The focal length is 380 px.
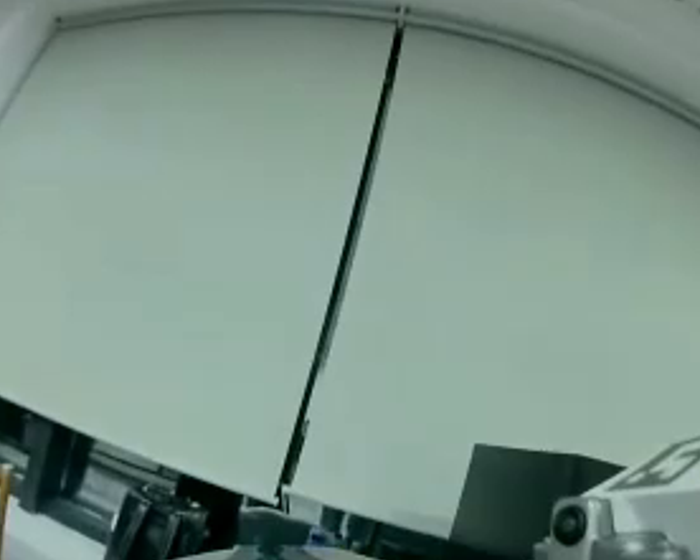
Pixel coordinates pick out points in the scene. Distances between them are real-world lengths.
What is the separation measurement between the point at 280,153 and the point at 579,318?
1058 mm

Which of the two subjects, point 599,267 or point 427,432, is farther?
point 599,267

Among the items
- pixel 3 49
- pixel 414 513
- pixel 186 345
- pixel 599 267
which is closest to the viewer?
pixel 414 513

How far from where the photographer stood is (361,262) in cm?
113.4

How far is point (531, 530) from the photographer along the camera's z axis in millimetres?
444

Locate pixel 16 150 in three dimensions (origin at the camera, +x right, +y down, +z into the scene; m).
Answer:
(-1.406, -0.651, 1.292)

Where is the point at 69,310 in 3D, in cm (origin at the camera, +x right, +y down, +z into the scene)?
(-91.6, 6.8, 105.1)

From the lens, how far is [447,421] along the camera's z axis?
0.99 meters

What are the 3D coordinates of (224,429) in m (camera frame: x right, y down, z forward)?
(-0.339, 0.409, 0.953)

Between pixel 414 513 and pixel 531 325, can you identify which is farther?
pixel 531 325

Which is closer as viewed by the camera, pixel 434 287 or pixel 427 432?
pixel 427 432

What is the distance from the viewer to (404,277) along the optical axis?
1123mm

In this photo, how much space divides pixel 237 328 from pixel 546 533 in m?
0.89

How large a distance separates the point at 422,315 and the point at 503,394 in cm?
31.4

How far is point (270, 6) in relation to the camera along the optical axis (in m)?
1.51

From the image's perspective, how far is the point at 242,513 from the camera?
97.8 cm

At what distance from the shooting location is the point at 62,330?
3.366 ft

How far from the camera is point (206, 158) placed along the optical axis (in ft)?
4.09

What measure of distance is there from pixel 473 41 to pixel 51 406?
2.06 metres

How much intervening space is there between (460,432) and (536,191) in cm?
80.3

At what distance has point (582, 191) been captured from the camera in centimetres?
126.4

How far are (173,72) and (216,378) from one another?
125.4cm

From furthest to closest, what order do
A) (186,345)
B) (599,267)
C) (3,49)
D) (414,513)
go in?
1. (3,49)
2. (599,267)
3. (186,345)
4. (414,513)
